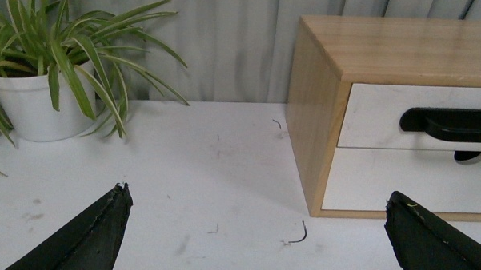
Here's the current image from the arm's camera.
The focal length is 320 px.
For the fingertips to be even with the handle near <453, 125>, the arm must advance 21.1 cm.
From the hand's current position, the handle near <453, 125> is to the right.
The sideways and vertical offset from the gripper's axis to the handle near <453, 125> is 23.4 cm right and 10.2 cm down.
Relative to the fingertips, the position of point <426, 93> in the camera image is higher.
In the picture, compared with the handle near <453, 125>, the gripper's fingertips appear lower.
